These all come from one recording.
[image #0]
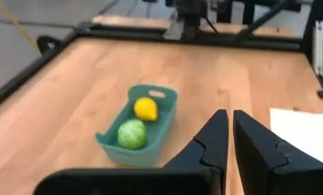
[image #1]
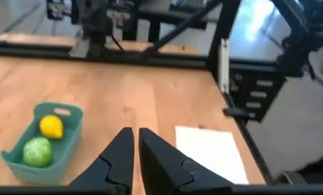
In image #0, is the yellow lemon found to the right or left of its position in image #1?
right

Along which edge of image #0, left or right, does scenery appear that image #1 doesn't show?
left

